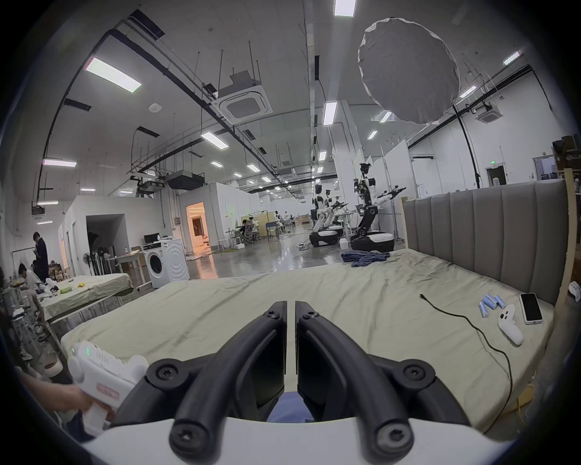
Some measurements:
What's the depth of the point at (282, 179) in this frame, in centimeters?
Approx. 855.7 cm

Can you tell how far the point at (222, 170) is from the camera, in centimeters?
Approx. 822.0 cm

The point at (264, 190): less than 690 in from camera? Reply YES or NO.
YES

